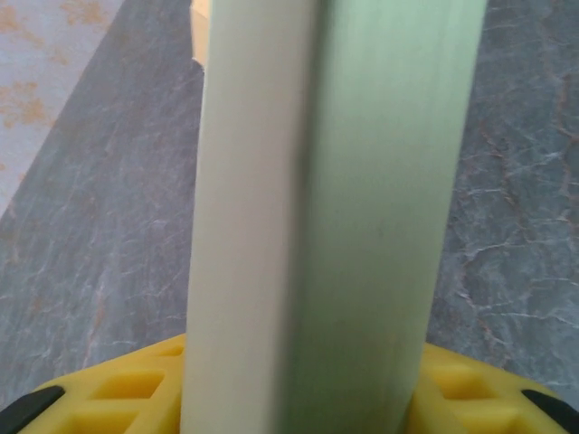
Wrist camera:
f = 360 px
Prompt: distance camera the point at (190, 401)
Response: roughly 0.061 meters

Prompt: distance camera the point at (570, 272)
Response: roughly 0.120 meters

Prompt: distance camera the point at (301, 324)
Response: roughly 0.052 meters

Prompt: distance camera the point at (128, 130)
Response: roughly 0.318 meters

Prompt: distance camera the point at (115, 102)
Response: roughly 0.355 meters

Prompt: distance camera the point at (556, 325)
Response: roughly 0.116 meters

